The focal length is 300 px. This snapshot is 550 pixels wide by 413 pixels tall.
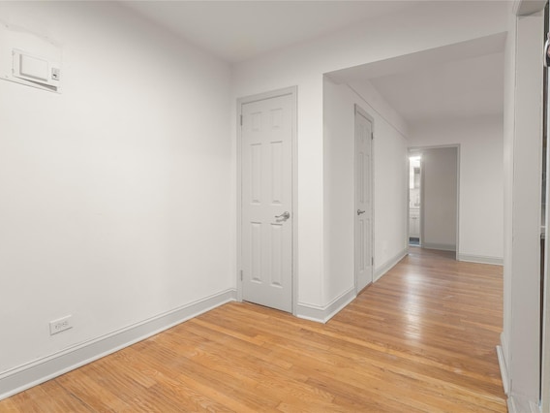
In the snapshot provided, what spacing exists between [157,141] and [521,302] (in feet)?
9.18

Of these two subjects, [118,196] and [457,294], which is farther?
[457,294]

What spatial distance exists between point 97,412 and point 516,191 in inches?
104

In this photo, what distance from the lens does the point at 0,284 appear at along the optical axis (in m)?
1.72

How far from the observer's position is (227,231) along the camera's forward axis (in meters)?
3.37

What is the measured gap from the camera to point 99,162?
2.17 meters

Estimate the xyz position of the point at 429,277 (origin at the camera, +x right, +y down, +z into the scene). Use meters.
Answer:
(2.28, 1.05, 4.39)

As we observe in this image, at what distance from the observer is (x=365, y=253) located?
3861mm

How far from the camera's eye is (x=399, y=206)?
5.54 meters

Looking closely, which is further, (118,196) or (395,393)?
(118,196)

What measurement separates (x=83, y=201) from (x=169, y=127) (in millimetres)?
991

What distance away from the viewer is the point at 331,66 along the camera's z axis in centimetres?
273

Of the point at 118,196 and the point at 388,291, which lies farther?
the point at 388,291

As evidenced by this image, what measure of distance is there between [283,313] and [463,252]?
13.9 feet

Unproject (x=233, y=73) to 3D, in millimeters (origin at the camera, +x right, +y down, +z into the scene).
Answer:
(-470, -1517, 3365)

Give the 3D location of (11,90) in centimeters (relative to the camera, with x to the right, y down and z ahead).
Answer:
(-157, -69, 175)

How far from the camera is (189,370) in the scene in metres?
2.02

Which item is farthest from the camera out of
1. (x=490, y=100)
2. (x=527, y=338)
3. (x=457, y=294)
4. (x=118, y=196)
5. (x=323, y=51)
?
(x=490, y=100)

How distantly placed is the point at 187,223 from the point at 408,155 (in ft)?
16.3

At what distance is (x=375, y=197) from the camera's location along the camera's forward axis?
4214mm

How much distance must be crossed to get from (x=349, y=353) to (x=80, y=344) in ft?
6.38

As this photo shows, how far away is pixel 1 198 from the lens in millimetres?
1717

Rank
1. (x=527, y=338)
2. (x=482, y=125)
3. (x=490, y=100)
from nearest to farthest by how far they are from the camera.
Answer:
1. (x=527, y=338)
2. (x=490, y=100)
3. (x=482, y=125)
